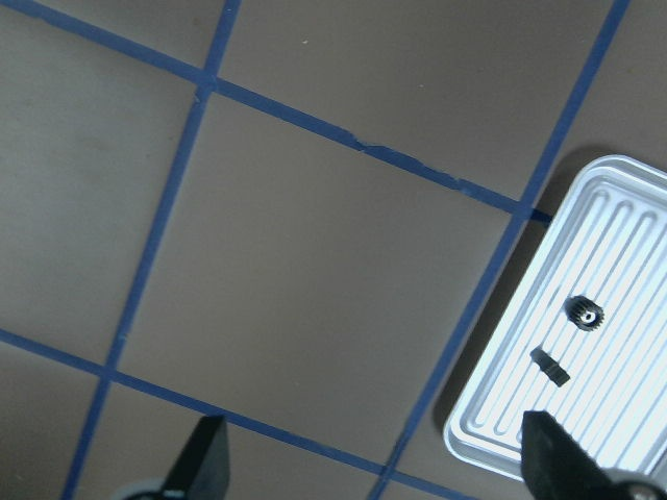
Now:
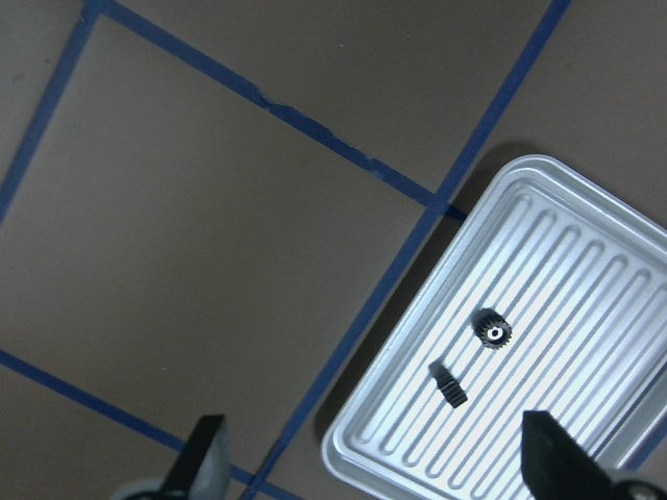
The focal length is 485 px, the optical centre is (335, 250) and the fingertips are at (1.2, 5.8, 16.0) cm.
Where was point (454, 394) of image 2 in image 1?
[557, 375]
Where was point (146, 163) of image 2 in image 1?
[261, 209]
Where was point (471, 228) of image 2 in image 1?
[556, 227]
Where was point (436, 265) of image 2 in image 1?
[527, 264]
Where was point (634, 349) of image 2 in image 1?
out of view
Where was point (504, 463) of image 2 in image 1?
[608, 431]
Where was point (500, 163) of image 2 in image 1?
[577, 166]
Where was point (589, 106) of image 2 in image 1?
[652, 104]
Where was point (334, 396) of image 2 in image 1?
[448, 389]
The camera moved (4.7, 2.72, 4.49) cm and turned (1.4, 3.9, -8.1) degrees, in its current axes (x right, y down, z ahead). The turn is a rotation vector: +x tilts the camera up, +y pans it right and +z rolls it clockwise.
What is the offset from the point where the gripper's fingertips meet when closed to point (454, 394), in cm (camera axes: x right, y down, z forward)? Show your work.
Match in image 1: (557, 375)
Lens distortion: small
With the camera's turn undone = (557, 375) rotated by (-1.4, -3.9, 8.1) degrees = (500, 411)
Shift in x = 500 - 454 = 46 px
Pixels from centre = 500 - 335 = 165 px
Depth = (focal length * move right - pixels from centre * move ahead) / shift = (485 * 4.7 - 165 * 4.49) / 46 = (2279.5 - 740.85) / 46 = 1538.65 / 46 = 33.4 cm
Right of the camera = (x - centre x) * depth / focal length = (454 - 335) * 33.4 / 485 = 8.2 cm
Down from the camera = (y - centre y) * depth / focal length = (394 - 250) * 33.4 / 485 = 9.9 cm
From the fingertips = (right, down, depth) - fingertips = (8.2, 9.9, 33.4) - (1.2, 5.8, 16.0) = (7.0, 4.1, 17.4) cm
Is that point where the fingertips would close? no
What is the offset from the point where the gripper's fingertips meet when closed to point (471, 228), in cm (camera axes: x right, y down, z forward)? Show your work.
Match in image 1: (556, 227)
Lens distortion: small
With the camera's turn undone = (556, 227) rotated by (-1.4, -3.9, 8.1) degrees = (518, 267)
Shift in x = 518 - 471 = 47 px
Pixels from centre = 518 - 335 = 183 px
Depth = (focal length * move right - pixels from centre * move ahead) / shift = (485 * 4.7 - 183 * 4.49) / 47 = (2279.5 - 821.67) / 47 = 1457.83 / 47 = 31.0 cm
Right of the camera = (x - centre x) * depth / focal length = (471 - 335) * 31.0 / 485 = 8.7 cm
Down from the camera = (y - centre y) * depth / focal length = (228 - 250) * 31.0 / 485 = -1.4 cm
From the fingertips = (right, down, depth) - fingertips = (8.7, -1.4, 31.0) - (1.2, 5.8, 16.0) = (7.5, -7.2, 15.0) cm
Is that point where the fingertips would close? no
